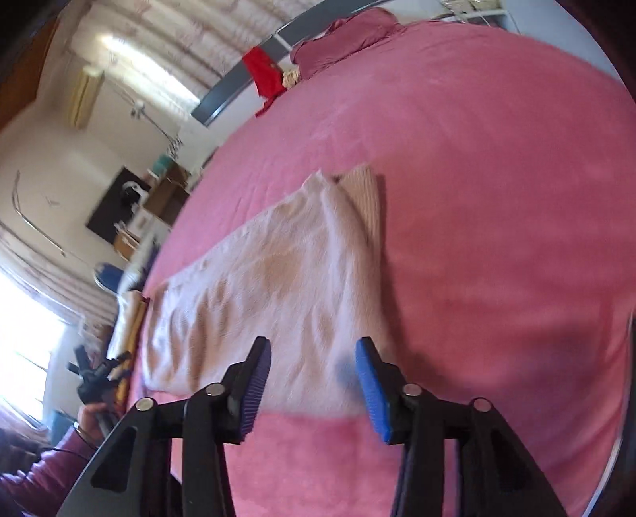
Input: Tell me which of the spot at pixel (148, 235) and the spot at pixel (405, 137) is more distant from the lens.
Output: The spot at pixel (148, 235)
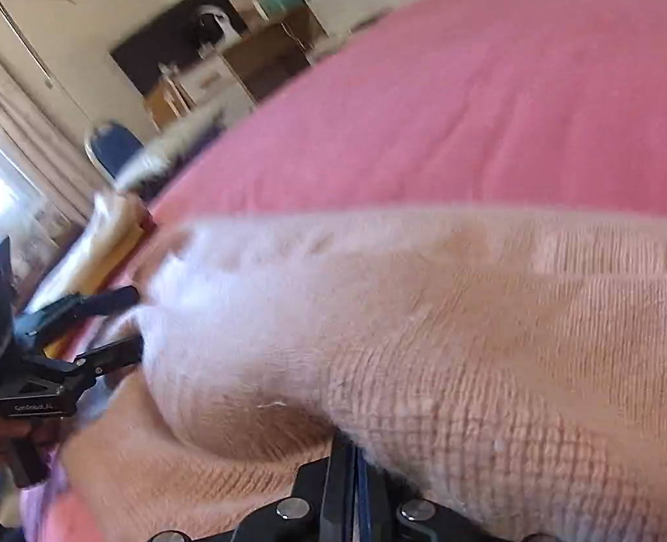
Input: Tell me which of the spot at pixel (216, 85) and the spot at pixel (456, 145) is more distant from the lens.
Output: The spot at pixel (216, 85)
